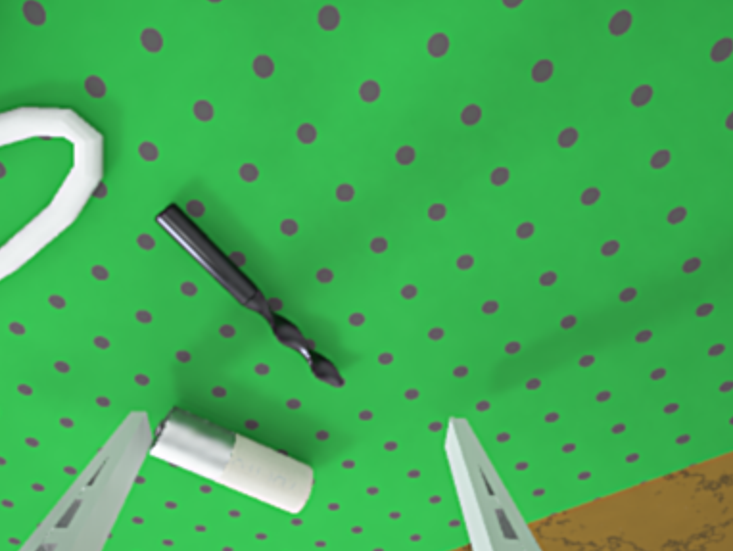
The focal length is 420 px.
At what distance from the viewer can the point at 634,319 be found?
0.417 feet

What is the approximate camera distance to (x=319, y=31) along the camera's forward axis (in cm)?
8.5

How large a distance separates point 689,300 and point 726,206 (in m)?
0.027

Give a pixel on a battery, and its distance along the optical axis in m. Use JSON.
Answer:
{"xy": [231, 459], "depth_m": 0.125}

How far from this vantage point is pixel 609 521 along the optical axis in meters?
1.439

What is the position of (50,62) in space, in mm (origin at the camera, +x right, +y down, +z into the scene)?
(-67, -45, 82)

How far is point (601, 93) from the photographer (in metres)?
0.096

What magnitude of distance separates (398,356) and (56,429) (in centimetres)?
11.2

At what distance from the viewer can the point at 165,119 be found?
0.089m

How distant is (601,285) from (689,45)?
0.057 metres

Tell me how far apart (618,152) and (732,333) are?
0.070 m

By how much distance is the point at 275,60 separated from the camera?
86mm

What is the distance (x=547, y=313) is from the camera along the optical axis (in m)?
0.124

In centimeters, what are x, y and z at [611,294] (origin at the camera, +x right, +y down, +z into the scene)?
(6.5, 0.5, 12.2)

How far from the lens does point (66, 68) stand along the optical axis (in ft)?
0.271
